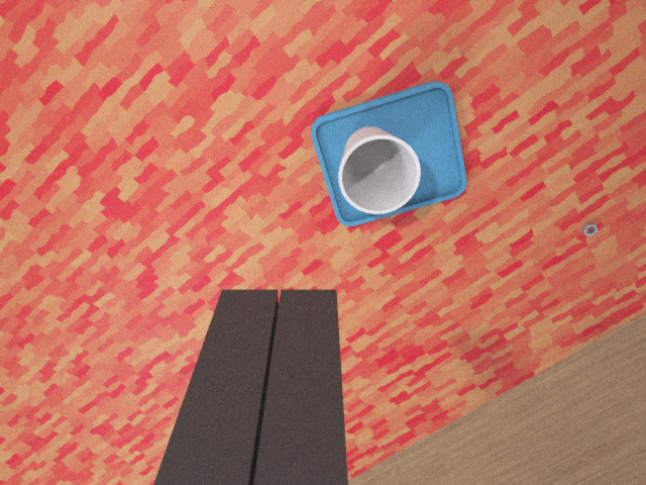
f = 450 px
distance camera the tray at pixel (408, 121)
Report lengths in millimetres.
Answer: Approx. 428 millimetres
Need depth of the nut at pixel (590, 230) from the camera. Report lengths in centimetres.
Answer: Approx. 48.4 centimetres
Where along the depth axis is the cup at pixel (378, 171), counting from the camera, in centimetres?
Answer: Approx. 44.4 centimetres
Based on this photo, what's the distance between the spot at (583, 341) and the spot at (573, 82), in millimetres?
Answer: Approx. 314 millimetres
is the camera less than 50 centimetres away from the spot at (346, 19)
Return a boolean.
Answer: True
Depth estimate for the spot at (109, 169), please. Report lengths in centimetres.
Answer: Approx. 44.6 centimetres
